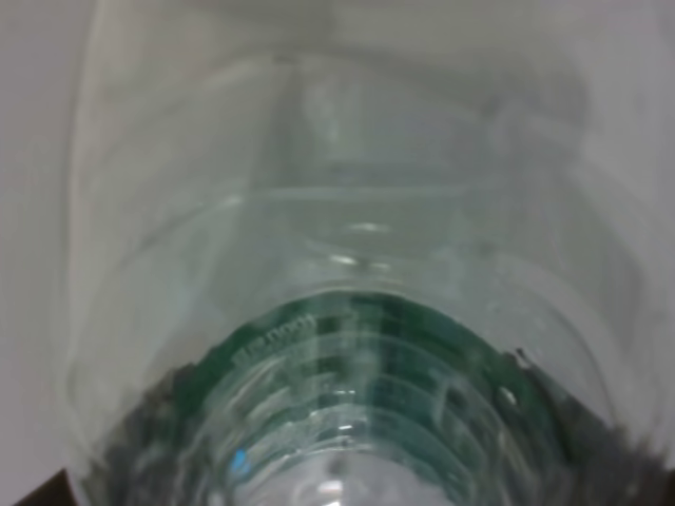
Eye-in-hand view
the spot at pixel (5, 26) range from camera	10.1 inches
